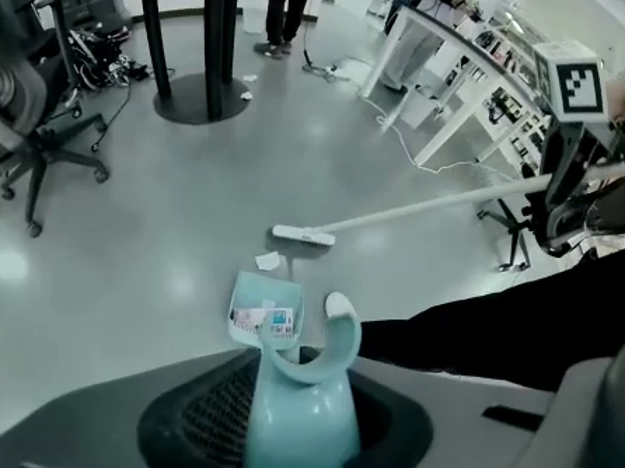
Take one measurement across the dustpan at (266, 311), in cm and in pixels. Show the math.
Real size ≈ 26.5 cm
Opposite edges: (228, 304), (303, 319)
Size in pixels = √((303 - 228)² + (319 - 304)²) = 76 px
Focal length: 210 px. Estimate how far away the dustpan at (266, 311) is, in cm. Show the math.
Distance from the camera = focal length · real size / size in pixels = 210 · 26.5 / 76 = 73.2 cm
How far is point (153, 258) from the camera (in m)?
0.709
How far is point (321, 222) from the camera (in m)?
0.904
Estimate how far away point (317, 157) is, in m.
1.047
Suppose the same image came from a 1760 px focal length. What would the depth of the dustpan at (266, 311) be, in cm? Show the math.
Distance from the camera = focal length · real size / size in pixels = 1760 · 26.5 / 76 = 613.7 cm
